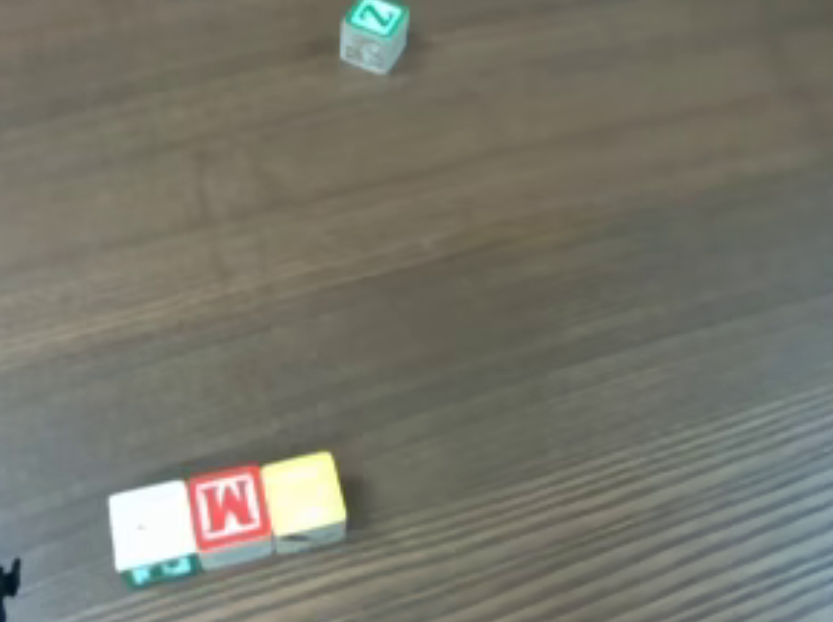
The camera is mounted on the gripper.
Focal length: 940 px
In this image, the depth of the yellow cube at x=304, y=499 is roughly 37.6 cm.
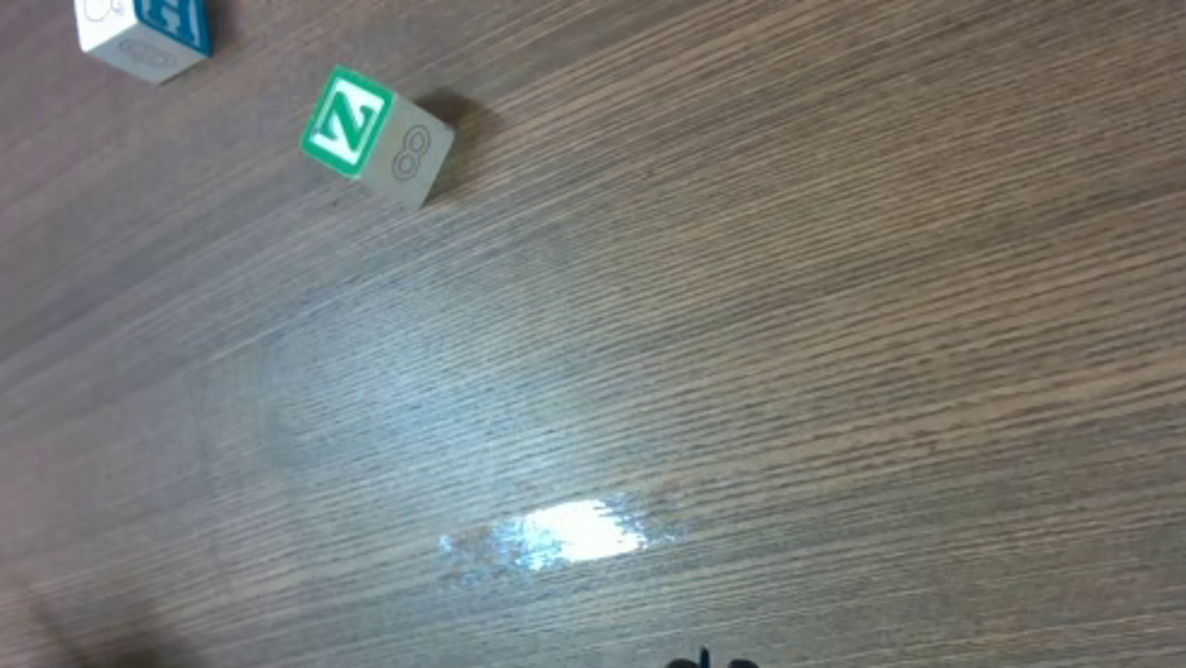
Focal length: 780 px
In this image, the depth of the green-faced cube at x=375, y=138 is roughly 24.8 cm.
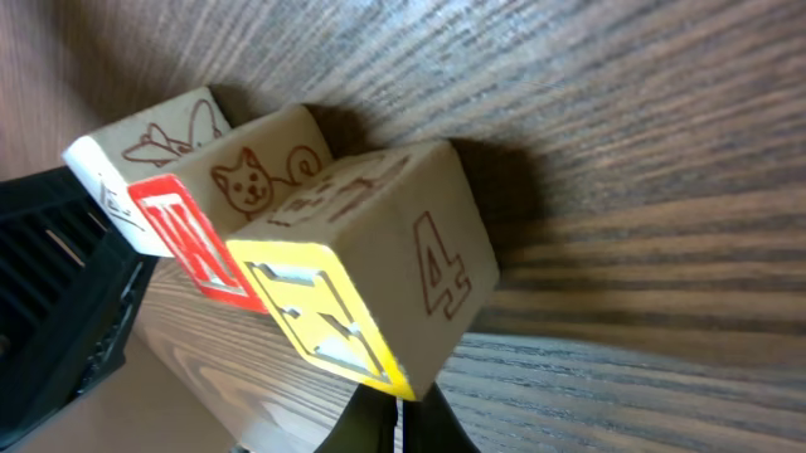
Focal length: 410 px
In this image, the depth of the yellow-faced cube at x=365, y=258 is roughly 5.3 cm.
